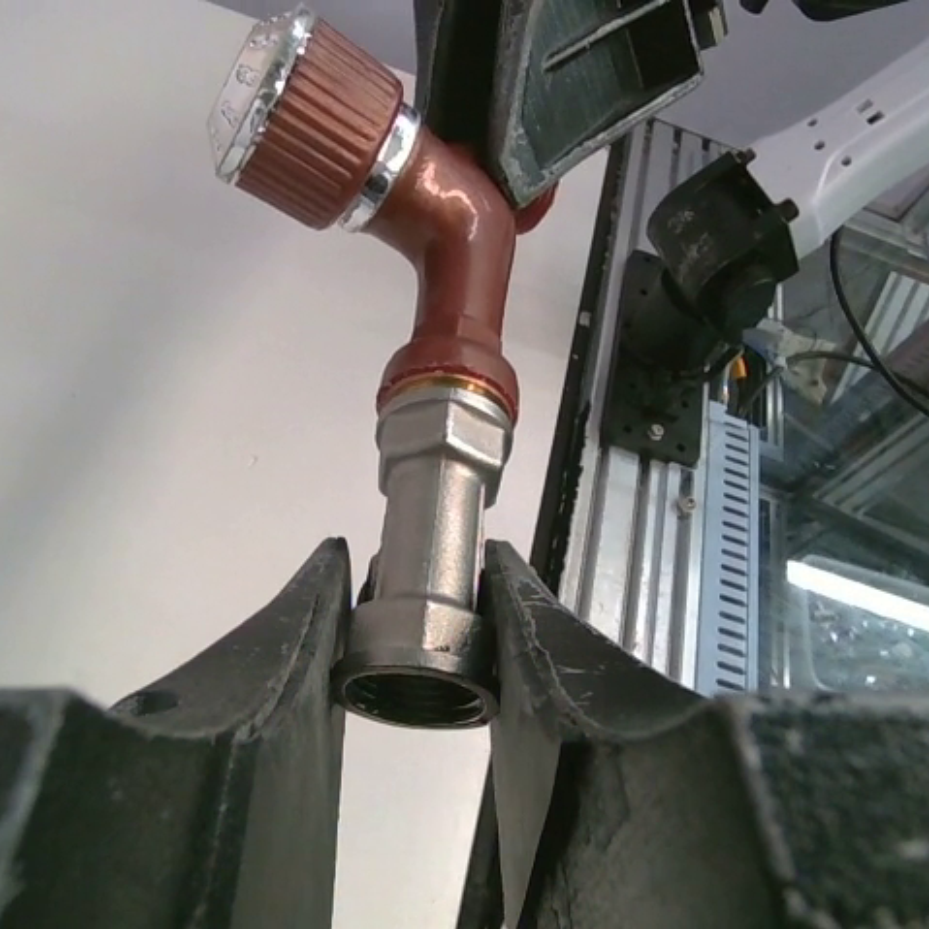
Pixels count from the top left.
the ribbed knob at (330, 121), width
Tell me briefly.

2.2 cm

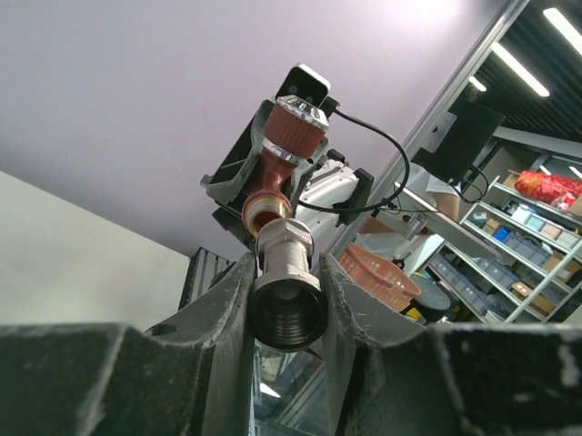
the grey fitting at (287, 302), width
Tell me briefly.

2.0 cm

